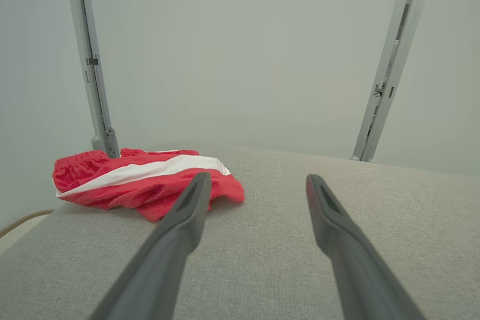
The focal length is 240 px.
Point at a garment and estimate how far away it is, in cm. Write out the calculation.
Position in the image: (138, 175)
Edge pixels: (54, 183), (242, 186)
Size in the image = √((242 − 54)² + (186 − 183)²) = 188 px
Physical size ≈ 25.2 cm
Depth = focal length × physical size ÷ size in the image = 240 × 25.2 ÷ 188 = 32.2 cm
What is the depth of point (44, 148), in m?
0.645
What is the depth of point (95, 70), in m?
0.865
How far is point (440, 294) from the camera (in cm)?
24.4
